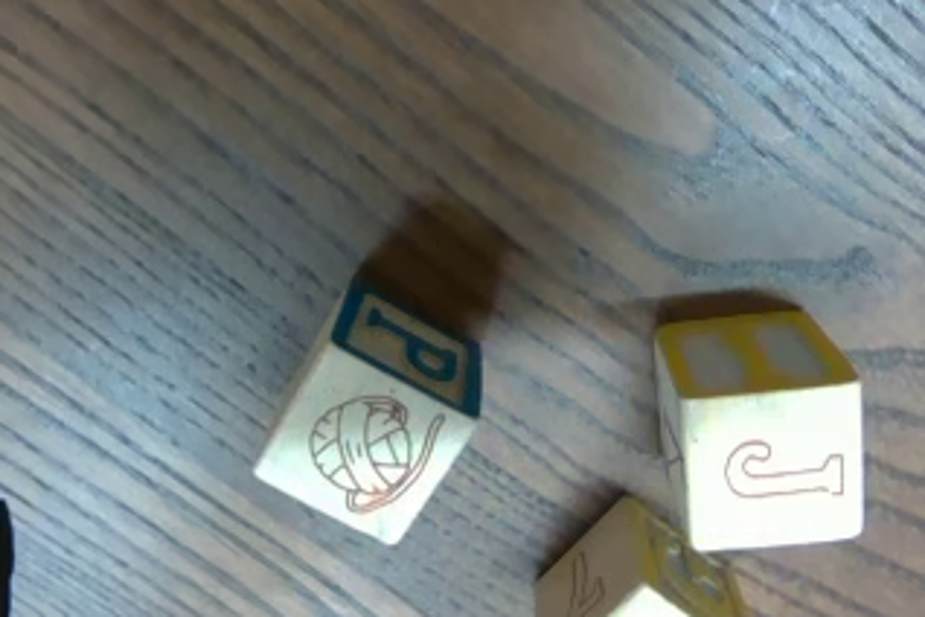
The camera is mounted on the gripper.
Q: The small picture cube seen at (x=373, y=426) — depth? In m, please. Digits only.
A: 0.162
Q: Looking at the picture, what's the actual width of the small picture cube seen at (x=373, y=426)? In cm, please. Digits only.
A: 3.1
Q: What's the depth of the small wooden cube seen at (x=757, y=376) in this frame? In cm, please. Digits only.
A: 16.1
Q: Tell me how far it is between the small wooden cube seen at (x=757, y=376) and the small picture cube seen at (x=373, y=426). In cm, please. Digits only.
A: 6.6
